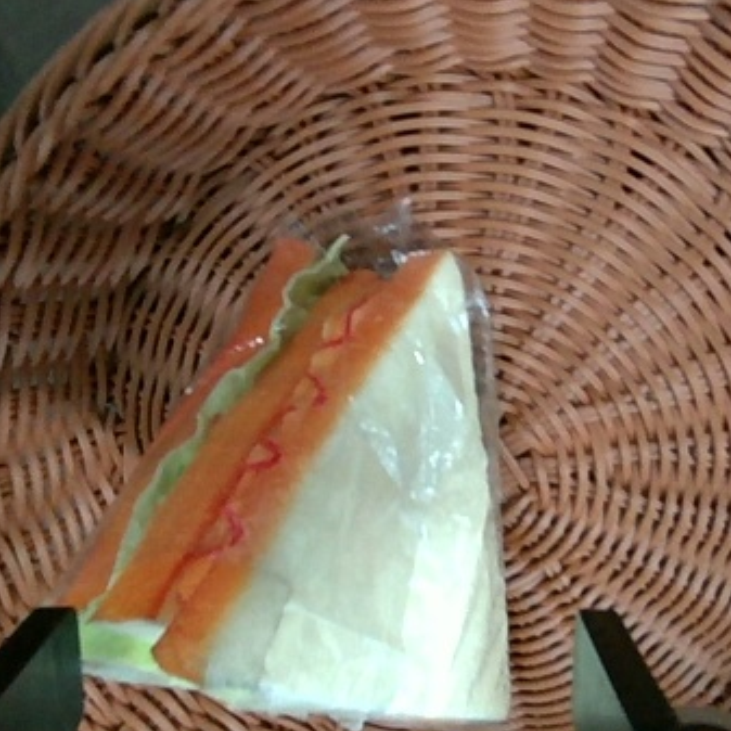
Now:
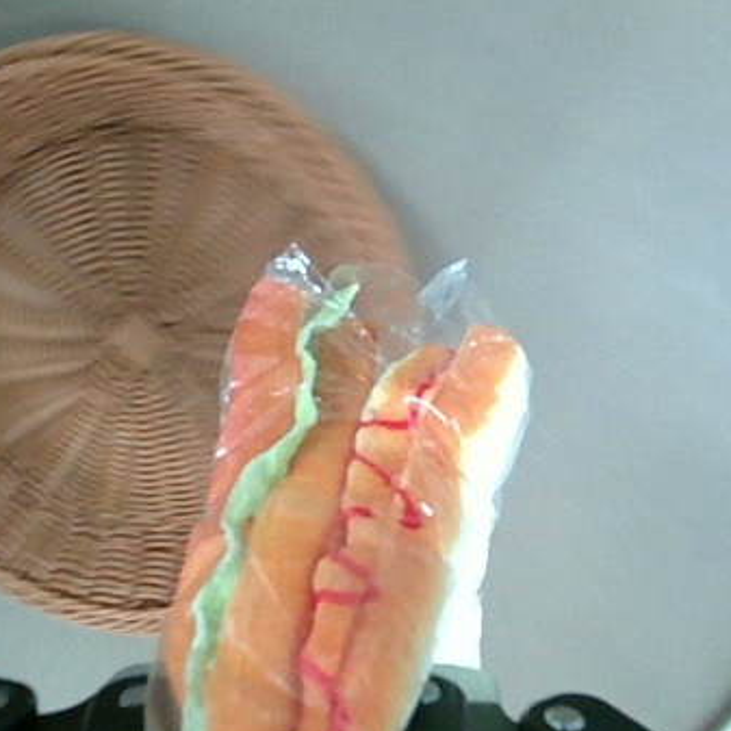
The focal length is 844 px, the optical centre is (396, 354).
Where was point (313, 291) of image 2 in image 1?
moved
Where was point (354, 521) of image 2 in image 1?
moved
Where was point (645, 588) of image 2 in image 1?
out of view
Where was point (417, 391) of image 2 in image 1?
moved
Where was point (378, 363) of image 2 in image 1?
moved
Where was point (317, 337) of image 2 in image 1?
moved
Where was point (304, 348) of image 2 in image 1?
moved
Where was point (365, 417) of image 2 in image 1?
moved
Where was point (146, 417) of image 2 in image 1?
hidden
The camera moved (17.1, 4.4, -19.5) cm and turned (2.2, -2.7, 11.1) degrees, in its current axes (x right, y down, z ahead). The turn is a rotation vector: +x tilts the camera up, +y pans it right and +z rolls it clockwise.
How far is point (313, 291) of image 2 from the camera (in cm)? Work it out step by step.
Match in image 1: it moved, so can't triangulate
Estimated depth ≈ 17.3 cm
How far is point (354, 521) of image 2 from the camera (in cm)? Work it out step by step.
Match in image 1: it moved, so can't triangulate
Estimated depth ≈ 12.3 cm
